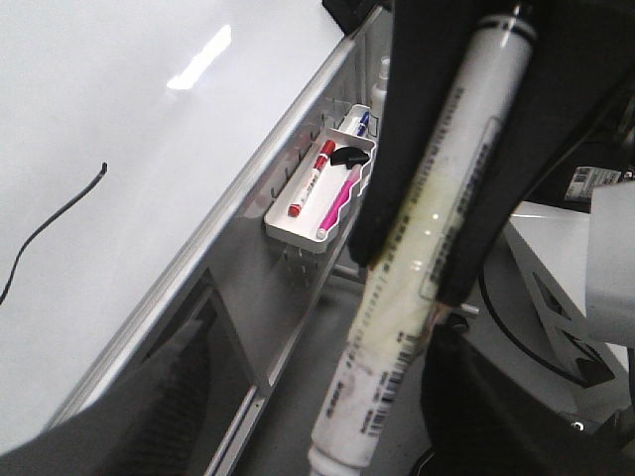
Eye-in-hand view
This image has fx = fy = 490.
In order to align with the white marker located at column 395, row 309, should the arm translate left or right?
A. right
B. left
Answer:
A
